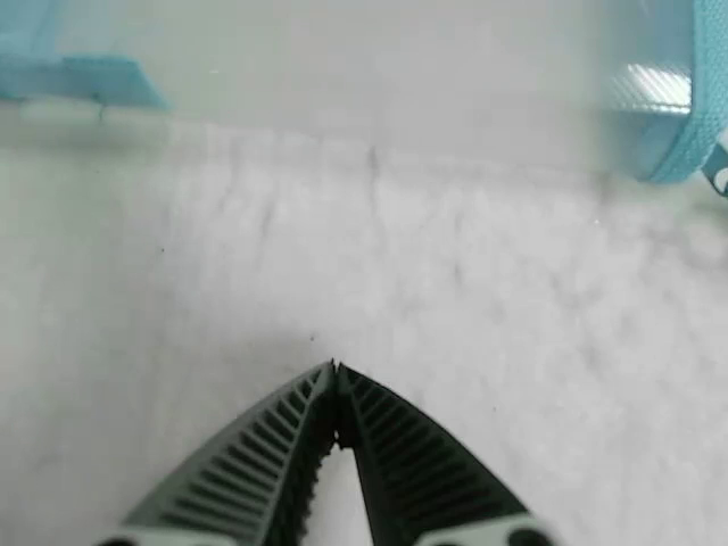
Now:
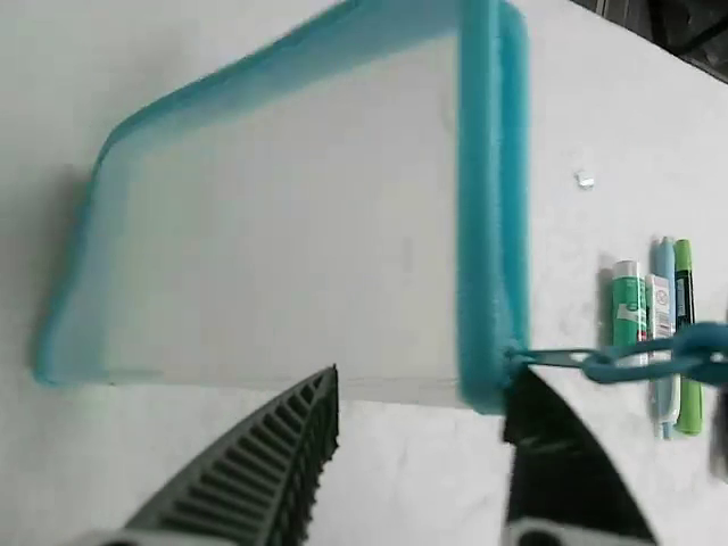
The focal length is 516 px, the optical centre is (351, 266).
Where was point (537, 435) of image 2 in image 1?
on the gripper
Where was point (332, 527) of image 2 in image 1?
[719, 536]
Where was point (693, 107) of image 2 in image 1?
out of view
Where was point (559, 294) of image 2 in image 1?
out of view
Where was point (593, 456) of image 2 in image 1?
on the gripper
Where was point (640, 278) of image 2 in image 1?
out of view
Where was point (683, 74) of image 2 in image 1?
out of view
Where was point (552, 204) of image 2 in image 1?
out of view
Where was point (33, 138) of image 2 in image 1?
out of view
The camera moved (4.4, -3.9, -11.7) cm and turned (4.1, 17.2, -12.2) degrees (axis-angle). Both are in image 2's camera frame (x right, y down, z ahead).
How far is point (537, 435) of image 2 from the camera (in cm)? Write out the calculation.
Same point in image 1: it moves with the camera, so can't triangulate
Estimated depth ≈ 10.1 cm
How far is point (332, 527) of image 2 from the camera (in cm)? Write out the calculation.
Same point in image 1: (719, 536)
Lens distortion: small
With the camera's turn undone = (719, 536) rotated by (-4.1, -17.2, 12.2) degrees = (473, 595)
Disparity in x = 473 − 332 = 141 px
Pixels from centre = 473 − 351 = 122 px
Depth = (focal length × move right − pixels from centre × move ahead) ÷ disparity = (516 × 4.4 − 122 × (-11.7)) ÷ 141 = (2270.4 − (-1427.4)) ÷ 141 = 3697.8 ÷ 141 = 26.2 cm
